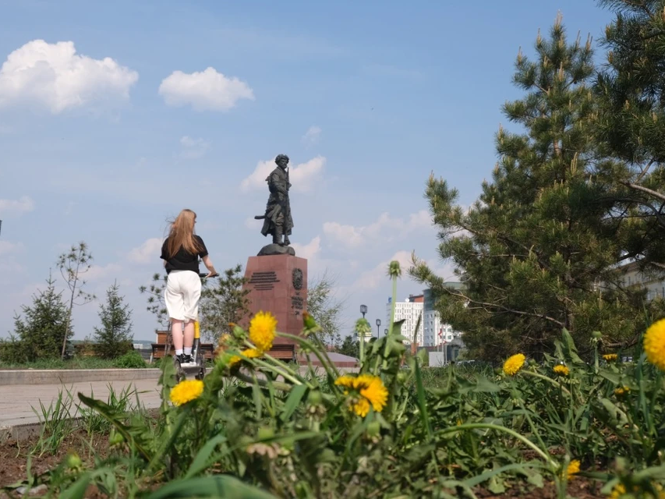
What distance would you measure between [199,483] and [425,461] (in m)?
0.63

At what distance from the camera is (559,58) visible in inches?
550

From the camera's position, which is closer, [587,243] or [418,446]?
[418,446]

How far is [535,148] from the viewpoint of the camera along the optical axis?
1329cm

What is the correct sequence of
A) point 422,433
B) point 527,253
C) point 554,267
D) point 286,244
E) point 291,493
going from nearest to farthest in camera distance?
point 291,493
point 422,433
point 554,267
point 527,253
point 286,244

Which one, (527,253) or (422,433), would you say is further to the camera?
(527,253)

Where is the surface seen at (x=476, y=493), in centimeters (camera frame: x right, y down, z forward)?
(31, 53, 152)

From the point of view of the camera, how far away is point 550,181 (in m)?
13.0

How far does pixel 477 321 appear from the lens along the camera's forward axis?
505 inches

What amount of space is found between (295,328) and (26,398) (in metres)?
11.5

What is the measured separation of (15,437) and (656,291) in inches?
414

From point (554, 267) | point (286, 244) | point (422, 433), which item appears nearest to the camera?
point (422, 433)

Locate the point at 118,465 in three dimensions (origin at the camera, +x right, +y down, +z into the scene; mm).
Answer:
(-519, 522, 1696)

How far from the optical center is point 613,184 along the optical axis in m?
9.51

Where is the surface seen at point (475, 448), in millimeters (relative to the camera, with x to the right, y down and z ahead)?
(330, 458, 1615)

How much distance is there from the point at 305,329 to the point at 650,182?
8.25m

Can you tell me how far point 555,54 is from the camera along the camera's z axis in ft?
45.7

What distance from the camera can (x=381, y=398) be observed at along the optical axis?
50.6 inches

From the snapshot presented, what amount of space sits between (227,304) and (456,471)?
16.6 metres

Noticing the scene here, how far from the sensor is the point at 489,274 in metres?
13.2

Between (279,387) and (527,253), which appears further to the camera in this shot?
(527,253)

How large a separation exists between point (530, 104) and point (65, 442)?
12636mm

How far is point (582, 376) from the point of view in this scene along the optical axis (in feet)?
7.98
